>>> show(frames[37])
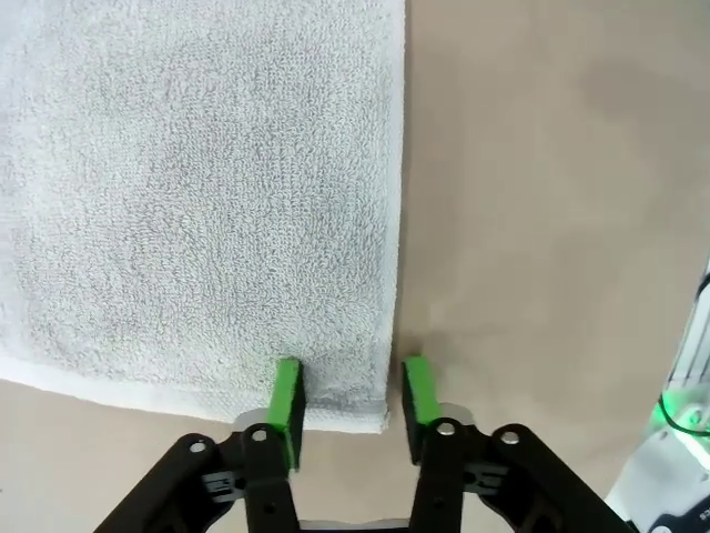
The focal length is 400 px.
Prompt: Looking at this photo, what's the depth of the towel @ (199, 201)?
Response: Approximately 13.2 centimetres.

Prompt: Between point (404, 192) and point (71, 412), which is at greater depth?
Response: Point (71, 412).

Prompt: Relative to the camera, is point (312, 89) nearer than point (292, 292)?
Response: Yes.

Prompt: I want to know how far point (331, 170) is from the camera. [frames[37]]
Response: Approximately 12.8 centimetres.

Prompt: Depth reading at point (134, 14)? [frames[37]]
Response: Approximately 10.7 centimetres.

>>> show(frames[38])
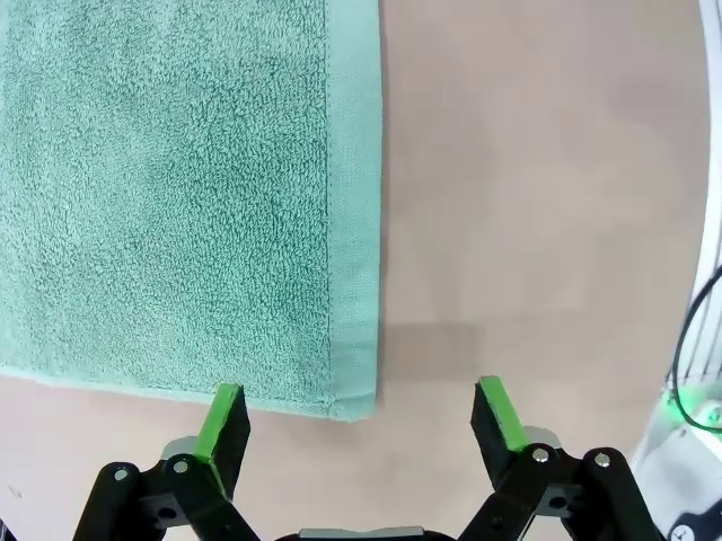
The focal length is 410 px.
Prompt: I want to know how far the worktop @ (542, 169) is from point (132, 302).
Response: Approximately 18.2 centimetres.

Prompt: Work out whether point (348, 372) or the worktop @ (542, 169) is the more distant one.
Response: Point (348, 372).

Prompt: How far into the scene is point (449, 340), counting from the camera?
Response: Approximately 16.5 centimetres.

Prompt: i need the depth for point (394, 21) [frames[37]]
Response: Approximately 11.0 centimetres.

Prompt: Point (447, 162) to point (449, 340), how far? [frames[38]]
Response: Approximately 7.2 centimetres.

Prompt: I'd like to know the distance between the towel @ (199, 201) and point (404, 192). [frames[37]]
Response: Approximately 7.1 centimetres.

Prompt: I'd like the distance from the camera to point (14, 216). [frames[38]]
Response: Approximately 15.8 centimetres.

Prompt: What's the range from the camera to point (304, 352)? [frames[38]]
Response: Approximately 17.1 centimetres.

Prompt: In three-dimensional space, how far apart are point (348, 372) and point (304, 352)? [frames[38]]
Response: Approximately 2.1 centimetres.

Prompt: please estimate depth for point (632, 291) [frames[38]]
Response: Approximately 15.3 centimetres.

